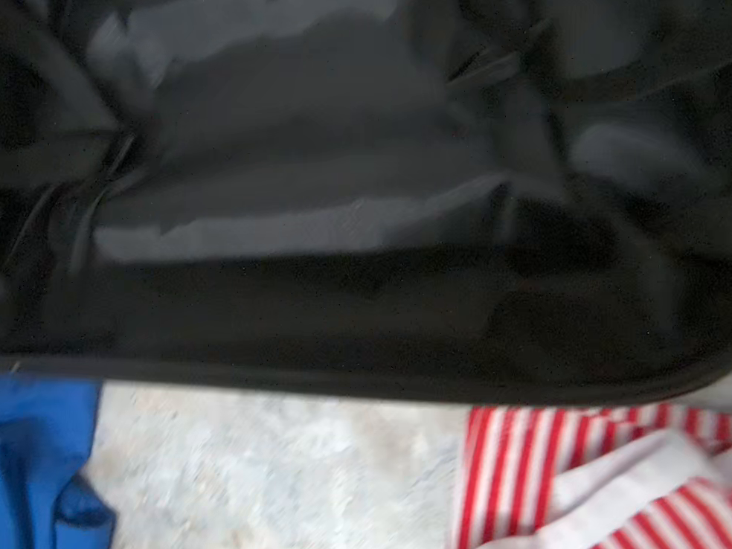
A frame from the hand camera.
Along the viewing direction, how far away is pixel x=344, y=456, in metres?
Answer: 0.247 metres
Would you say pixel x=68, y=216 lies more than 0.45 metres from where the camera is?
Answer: no
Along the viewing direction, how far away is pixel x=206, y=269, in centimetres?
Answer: 27.6 centimetres
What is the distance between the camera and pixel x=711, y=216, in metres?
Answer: 0.144 metres
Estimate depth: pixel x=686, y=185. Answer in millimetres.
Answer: 163 millimetres
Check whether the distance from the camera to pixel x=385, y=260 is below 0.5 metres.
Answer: yes
